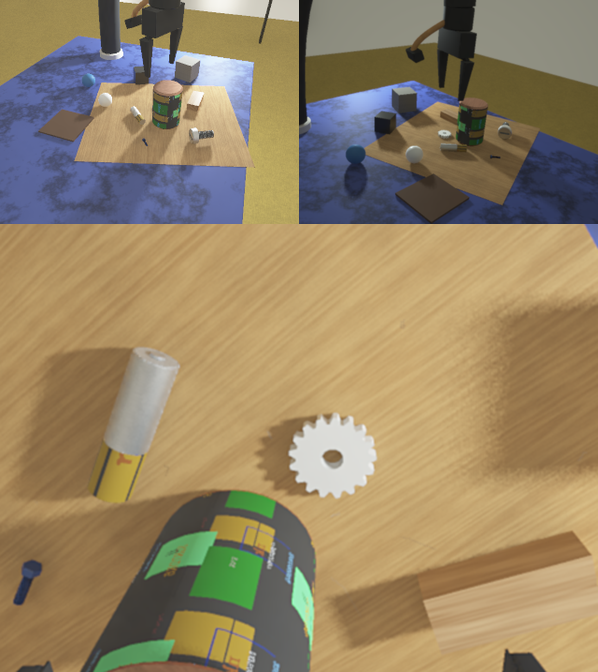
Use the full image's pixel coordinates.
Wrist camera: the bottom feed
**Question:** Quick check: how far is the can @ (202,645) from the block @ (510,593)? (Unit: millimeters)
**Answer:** 146 millimeters

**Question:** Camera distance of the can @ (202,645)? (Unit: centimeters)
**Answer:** 15.0 centimeters

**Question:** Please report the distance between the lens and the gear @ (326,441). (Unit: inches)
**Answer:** 8.7 inches

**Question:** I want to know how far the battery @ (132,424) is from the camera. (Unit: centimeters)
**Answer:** 21.3 centimeters

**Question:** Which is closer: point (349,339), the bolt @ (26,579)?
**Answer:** point (349,339)

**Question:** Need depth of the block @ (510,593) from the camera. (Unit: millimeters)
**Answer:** 230 millimeters

